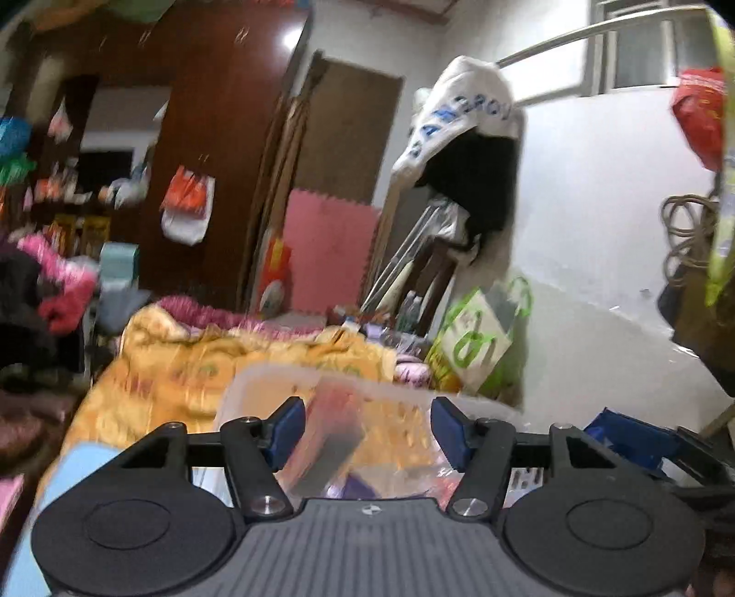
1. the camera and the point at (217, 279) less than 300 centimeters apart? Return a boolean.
True
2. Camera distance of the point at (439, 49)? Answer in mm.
Roughly 2167 millimeters
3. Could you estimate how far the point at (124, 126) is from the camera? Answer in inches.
Roughly 77.2 inches
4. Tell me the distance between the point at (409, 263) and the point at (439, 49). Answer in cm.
Roughly 208.9 centimeters
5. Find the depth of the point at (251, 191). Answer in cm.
Roughly 202.1 centimeters
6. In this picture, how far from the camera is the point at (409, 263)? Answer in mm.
Roughly 1814 millimeters
